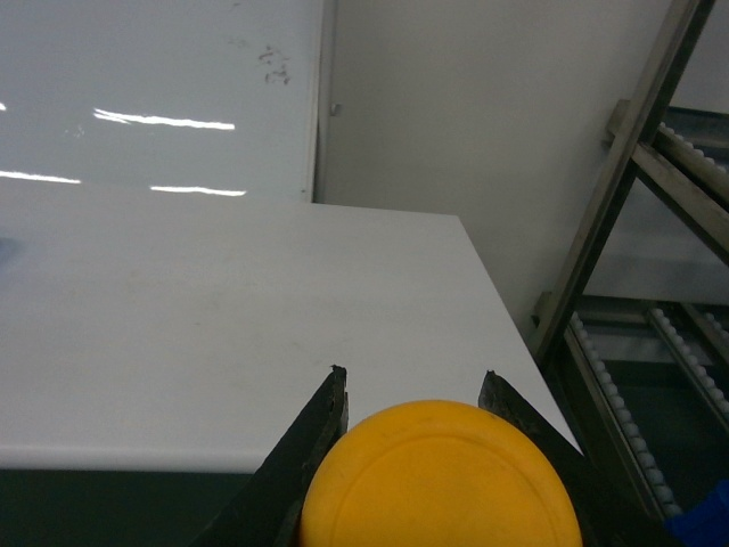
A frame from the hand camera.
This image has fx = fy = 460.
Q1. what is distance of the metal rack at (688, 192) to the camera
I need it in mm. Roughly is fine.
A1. About 768 mm.

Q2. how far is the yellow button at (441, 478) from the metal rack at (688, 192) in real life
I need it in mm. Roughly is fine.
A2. About 901 mm.

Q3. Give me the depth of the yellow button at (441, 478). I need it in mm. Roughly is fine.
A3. About 63 mm.

